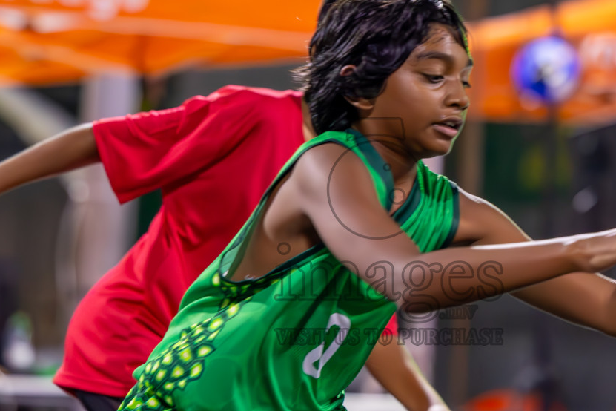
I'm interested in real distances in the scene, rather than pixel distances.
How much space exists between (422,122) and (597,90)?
13.1 meters

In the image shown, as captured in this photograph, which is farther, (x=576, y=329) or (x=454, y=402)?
(x=576, y=329)

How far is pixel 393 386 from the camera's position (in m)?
6.22

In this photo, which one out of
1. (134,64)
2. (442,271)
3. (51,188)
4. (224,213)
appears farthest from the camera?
(51,188)

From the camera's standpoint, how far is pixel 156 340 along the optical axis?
6.26 m

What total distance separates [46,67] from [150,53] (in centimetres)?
178

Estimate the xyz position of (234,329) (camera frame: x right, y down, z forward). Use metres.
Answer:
(-0.14, 0.24, 4.93)

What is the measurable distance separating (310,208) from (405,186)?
49cm

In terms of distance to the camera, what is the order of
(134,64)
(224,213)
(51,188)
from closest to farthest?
(224,213), (134,64), (51,188)

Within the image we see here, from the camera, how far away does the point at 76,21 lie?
1384 centimetres

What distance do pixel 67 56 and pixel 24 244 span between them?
658 cm

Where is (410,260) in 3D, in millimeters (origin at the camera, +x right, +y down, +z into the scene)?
(179, 95, 4543)

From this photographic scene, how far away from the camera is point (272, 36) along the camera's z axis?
1288 centimetres

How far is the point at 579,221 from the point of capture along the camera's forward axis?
14880mm

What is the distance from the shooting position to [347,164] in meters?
4.81

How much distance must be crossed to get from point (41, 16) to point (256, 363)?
10011mm

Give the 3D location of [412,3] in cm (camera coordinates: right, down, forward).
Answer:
(20, -39, 497)

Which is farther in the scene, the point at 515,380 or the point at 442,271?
the point at 515,380

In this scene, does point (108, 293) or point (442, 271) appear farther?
point (108, 293)

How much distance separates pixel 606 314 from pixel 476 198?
17.9 inches

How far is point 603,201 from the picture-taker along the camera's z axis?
47.2 ft

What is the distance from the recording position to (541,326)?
45.2 ft

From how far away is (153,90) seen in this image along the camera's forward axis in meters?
16.5
